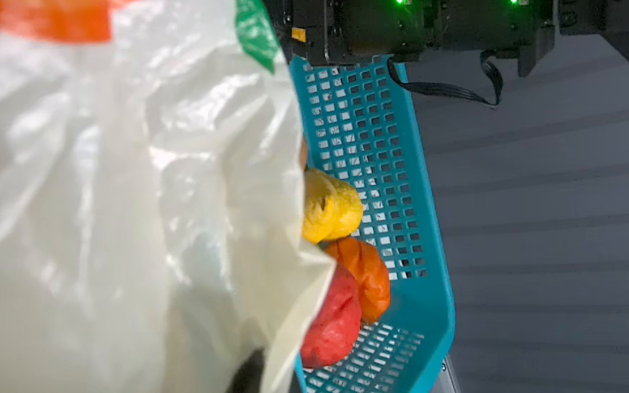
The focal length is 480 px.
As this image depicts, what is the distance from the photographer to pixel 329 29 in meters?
0.273

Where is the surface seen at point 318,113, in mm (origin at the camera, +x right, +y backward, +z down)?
(2, -480, -80)

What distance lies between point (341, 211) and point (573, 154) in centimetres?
32.5

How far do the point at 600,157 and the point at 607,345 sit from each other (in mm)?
233

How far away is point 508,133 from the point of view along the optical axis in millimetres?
596

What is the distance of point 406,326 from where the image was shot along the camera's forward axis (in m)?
0.455

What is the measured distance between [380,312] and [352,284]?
7.1 centimetres

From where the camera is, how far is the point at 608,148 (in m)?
0.559

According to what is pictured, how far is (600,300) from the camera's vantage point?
0.641 metres

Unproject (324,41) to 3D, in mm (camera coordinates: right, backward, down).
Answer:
(5, -273, -85)

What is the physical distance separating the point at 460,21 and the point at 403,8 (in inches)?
1.22

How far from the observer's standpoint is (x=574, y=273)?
2.095 ft

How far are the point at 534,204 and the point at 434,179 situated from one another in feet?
0.390

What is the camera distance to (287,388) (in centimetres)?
8.9

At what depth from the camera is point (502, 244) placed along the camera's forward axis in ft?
2.170

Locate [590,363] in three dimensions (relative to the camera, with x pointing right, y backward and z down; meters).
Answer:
(0.344, -0.682, 0.190)

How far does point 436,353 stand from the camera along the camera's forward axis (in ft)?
1.354
